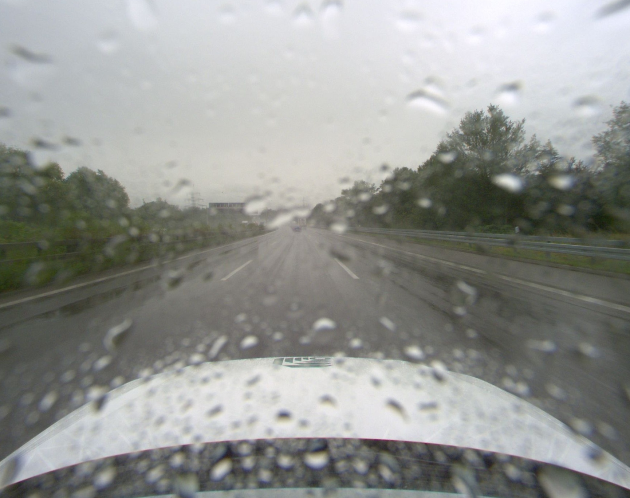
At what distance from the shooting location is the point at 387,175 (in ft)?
256

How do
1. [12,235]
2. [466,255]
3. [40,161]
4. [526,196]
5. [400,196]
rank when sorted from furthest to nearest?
[400,196]
[40,161]
[526,196]
[466,255]
[12,235]

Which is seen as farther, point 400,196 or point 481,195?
point 400,196

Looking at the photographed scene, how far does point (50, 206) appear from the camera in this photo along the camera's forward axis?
49050 mm

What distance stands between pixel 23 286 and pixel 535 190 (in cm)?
3742

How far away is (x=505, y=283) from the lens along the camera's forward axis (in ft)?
29.5

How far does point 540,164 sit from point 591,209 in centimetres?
610

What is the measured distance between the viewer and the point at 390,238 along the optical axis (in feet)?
110

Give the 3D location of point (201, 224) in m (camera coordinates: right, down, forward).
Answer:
(-8.86, -1.96, 26.75)

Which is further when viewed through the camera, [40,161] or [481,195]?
[40,161]

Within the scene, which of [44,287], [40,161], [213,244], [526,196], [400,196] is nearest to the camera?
[44,287]

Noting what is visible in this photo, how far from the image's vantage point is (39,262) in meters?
9.60

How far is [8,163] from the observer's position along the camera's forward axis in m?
44.4

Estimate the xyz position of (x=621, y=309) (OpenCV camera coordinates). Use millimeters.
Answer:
(5147, 968, 6335)

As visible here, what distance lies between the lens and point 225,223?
119 ft

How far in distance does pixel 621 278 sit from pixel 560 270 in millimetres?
1534

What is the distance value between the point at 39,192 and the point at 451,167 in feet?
173

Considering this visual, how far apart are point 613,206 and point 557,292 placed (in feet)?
60.6

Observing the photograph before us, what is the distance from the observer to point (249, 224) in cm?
5756

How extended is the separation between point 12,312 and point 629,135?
3111 cm

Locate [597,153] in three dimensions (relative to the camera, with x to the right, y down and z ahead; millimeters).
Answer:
(18221, -6241, 23507)

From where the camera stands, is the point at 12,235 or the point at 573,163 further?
the point at 573,163

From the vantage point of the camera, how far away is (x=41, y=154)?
51.1 m
